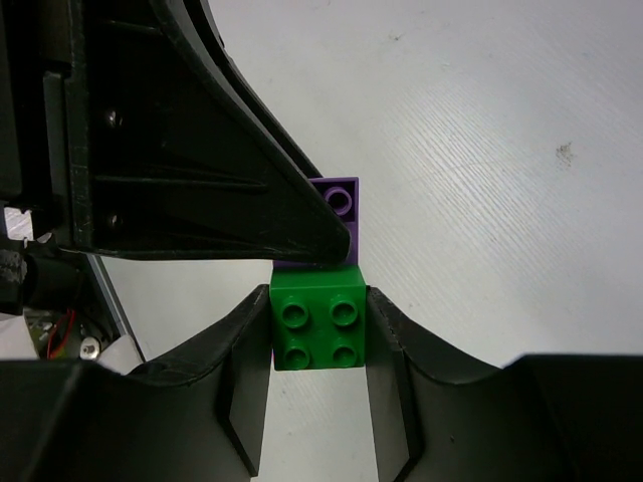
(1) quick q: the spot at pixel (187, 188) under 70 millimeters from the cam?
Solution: no
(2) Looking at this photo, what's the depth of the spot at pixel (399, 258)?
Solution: 34.6 centimeters, roughly.
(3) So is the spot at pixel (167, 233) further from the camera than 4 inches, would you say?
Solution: yes
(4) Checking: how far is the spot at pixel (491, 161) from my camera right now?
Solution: It's about 33.5 centimeters away.
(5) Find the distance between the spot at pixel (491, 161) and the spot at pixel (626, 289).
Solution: Around 13.8 centimeters.
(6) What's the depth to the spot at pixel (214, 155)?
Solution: Roughly 11.4 centimeters from the viewpoint.
